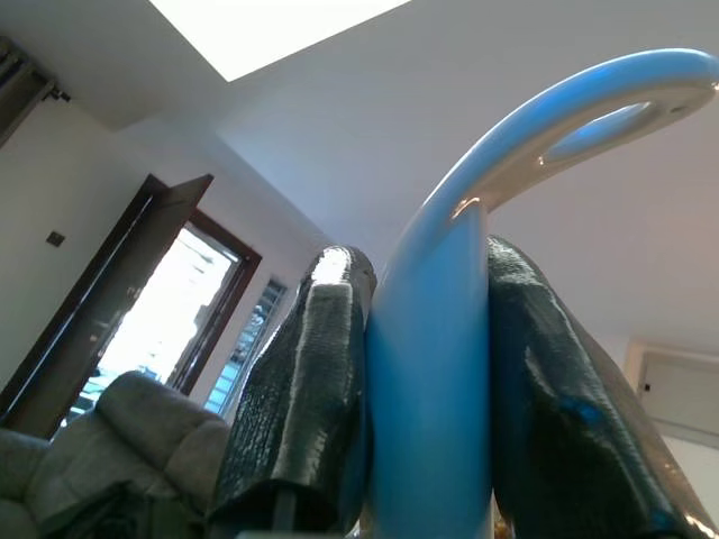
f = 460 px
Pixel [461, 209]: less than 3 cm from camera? No.
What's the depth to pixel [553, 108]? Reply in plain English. Roughly 6.5 cm from the viewpoint.
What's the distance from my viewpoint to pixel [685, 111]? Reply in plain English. It's 7.3 cm away.
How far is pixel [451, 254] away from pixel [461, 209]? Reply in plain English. It's about 0.7 cm.
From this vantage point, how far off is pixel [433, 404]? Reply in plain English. Close to 6.6 cm.
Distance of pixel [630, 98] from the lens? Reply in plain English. I'd say 6.4 cm.
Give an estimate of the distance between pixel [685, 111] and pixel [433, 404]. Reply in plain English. Somewhere around 6.2 cm.
